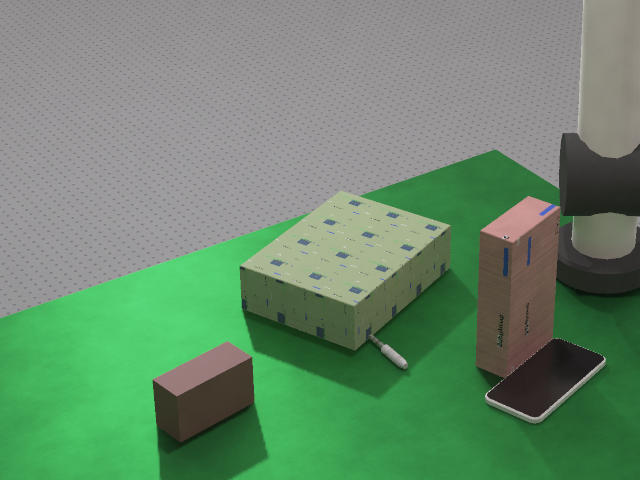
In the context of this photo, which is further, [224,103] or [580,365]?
[224,103]

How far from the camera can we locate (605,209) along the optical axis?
1963mm

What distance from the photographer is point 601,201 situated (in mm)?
1954

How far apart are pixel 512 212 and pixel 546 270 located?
3.21 inches

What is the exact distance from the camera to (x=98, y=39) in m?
4.511

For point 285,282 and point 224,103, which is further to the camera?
point 224,103

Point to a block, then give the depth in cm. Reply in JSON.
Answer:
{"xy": [203, 391], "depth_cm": 177.0}

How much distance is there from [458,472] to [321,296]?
0.947 feet

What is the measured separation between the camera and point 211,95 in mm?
4203

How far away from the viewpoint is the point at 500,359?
1853 millimetres

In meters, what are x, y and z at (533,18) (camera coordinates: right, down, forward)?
(0.581, -0.603, 4.569)

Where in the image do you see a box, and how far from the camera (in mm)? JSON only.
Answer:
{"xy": [516, 285], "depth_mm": 1807}

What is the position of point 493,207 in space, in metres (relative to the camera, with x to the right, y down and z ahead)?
(0.226, -0.042, 2.187)

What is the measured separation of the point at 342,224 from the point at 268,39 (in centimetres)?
250.9

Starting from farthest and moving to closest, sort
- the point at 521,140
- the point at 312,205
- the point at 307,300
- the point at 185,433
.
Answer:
the point at 521,140 > the point at 312,205 > the point at 307,300 > the point at 185,433

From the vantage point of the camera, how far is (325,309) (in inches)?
75.24

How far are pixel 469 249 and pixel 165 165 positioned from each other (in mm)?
1884

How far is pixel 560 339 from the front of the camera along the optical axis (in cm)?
191.1

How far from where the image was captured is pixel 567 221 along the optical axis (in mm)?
2152
